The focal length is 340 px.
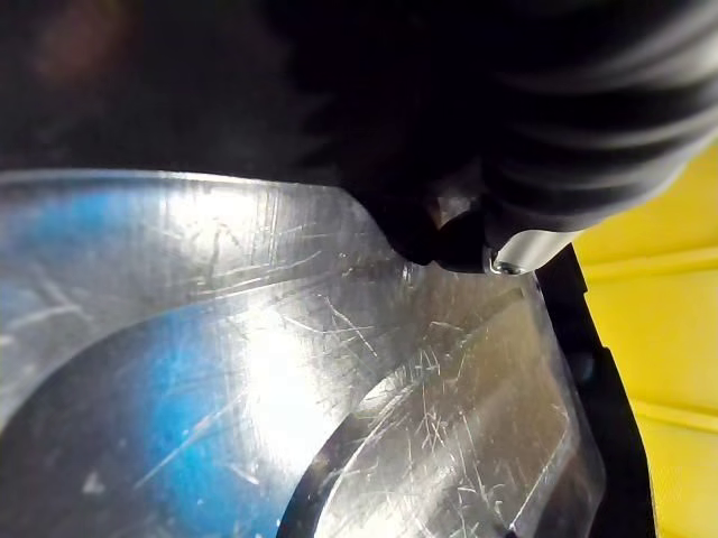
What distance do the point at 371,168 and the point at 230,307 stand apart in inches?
2.57

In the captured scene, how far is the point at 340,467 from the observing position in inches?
3.23

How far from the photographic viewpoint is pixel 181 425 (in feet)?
0.216

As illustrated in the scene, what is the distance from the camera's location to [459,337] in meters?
0.120

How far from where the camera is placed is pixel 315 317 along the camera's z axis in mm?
80

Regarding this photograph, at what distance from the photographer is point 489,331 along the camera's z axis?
0.137 metres

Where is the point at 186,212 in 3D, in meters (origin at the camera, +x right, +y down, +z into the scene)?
(-0.038, -0.015, 0.072)

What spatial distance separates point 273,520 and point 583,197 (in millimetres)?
100

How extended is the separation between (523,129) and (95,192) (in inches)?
3.80

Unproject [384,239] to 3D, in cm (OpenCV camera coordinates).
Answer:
(0.5, -1.3, 10.3)

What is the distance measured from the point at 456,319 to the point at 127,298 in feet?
0.312

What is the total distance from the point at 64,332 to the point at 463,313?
0.109 meters

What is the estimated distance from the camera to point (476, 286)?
0.442 feet

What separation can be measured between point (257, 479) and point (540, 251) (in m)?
0.096

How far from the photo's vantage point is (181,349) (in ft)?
0.223

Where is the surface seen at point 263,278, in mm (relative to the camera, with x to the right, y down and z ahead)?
(-24, -1, 77)

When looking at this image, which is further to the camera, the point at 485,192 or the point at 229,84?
the point at 485,192

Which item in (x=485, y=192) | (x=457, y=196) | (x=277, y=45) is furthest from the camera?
(x=457, y=196)

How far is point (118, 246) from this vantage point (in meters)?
0.064

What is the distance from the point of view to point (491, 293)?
14.3cm

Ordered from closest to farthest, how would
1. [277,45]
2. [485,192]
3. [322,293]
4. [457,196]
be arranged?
1. [277,45]
2. [322,293]
3. [485,192]
4. [457,196]

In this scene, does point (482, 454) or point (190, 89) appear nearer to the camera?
point (190, 89)

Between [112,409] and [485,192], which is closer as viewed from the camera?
[112,409]
